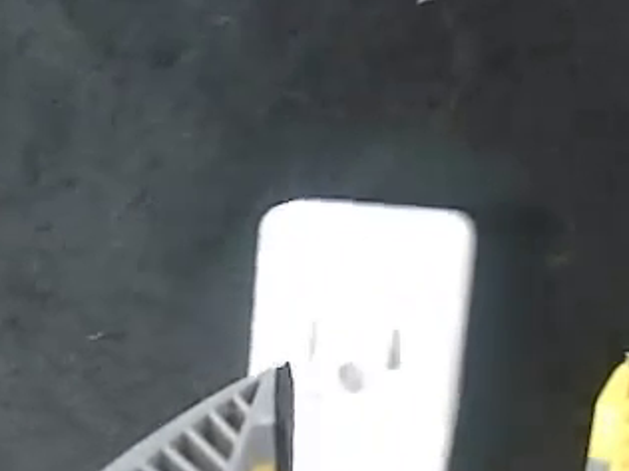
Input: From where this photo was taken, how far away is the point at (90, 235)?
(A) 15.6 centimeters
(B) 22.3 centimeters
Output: A
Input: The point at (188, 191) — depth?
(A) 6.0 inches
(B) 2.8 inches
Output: A
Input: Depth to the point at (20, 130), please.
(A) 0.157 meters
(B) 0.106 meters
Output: A
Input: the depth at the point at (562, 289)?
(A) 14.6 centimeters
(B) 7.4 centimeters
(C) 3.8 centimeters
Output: A
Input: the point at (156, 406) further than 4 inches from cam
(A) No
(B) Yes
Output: B
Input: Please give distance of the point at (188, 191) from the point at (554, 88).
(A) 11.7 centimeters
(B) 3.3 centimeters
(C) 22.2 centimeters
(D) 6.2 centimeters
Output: D
